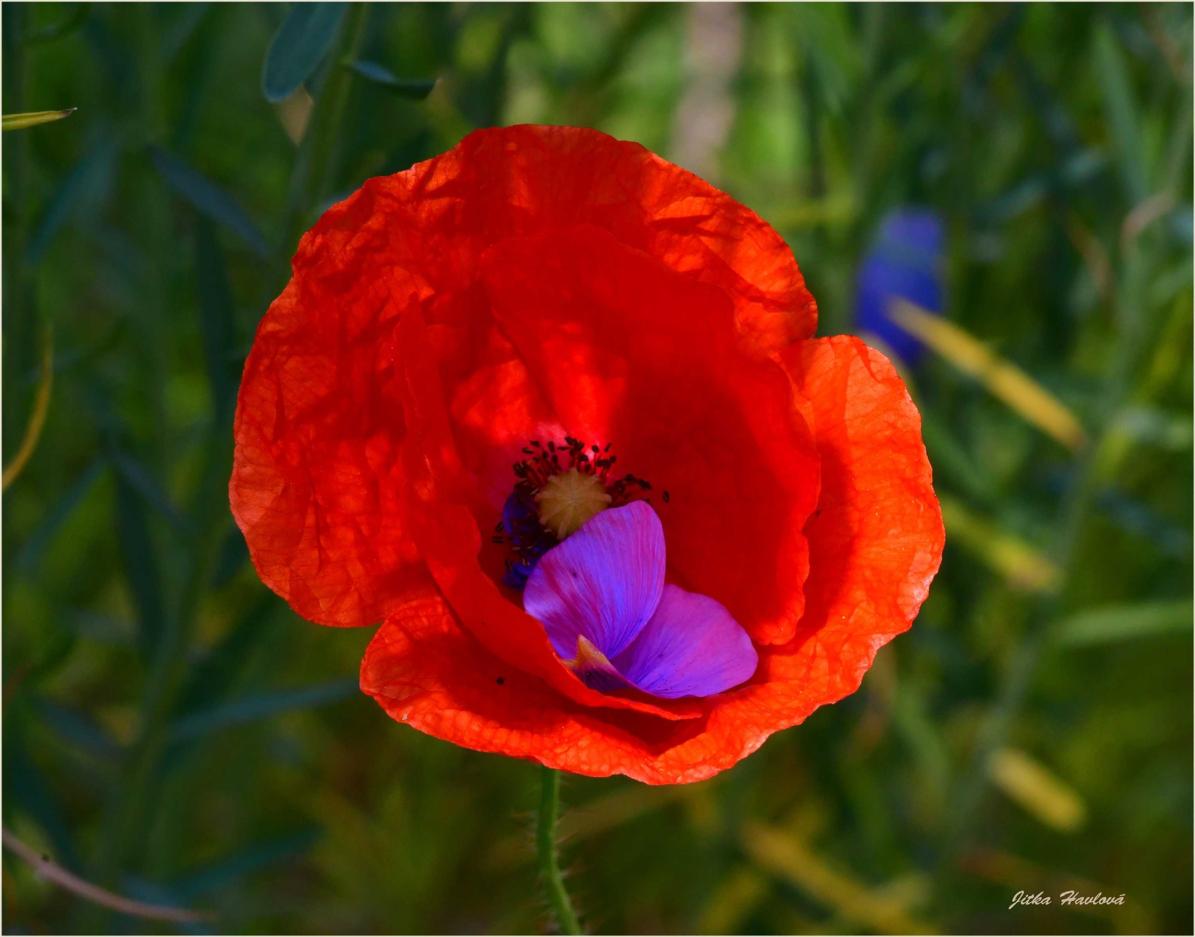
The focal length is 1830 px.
* **the dark stamen cluster distance from lens:** 20.0 cm
* **depth to the yellow stigma disc:** 19.2 cm
* **estimated depth of the crinkled red petal seen at <430, 270>:** 18.1 cm
* **distance from camera to pixel <387, 506>:** 17.9 cm
* **measured depth of pixel <713, 635>:** 18.1 cm
